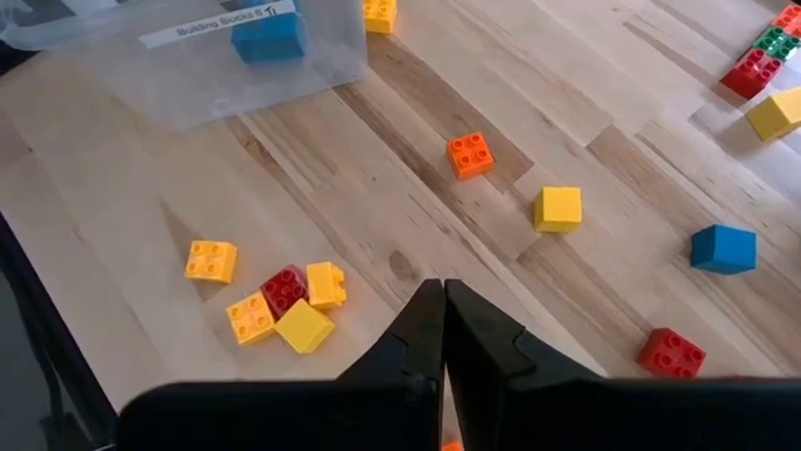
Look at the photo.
Query: On the image's horizontal axis, does the yellow cube seen at (557, 204) fall left or right of the blue block seen at (724, 244)? Return JSON.
Result: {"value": "left"}
Query: right or left: where does the yellow block seen at (304, 326) have to go to get to the small orange four-stud plastic block seen at (471, 158)? Return JSON.
Result: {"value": "right"}
Query: With an aperture of 2cm, is the gripper wide enough for the yellow block seen at (304, 326)? Return JSON.
Result: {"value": false}
Query: Relative to the photo, should the blue block seen at (724, 244) be pushed down or up so it arrives at the small orange four-stud plastic block seen at (471, 158)? Return JSON.
Result: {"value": "up"}
Query: Does the yellow cube seen at (557, 204) span less than 2cm in width? Return JSON.
Result: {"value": false}
Query: Which is it in the photo: is the yellow block seen at (304, 326) up or down from the small orange four-stud plastic block seen at (471, 158)? Return JSON.
Result: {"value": "down"}
